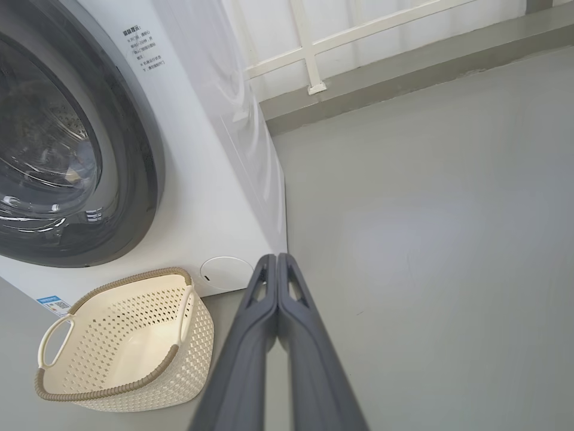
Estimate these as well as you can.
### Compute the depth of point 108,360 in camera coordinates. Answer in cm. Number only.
57.6

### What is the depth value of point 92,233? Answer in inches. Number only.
17.5

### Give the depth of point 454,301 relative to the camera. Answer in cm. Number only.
47.7

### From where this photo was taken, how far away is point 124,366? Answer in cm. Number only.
58.0

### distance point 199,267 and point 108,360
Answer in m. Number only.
0.285

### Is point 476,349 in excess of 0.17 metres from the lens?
Yes.

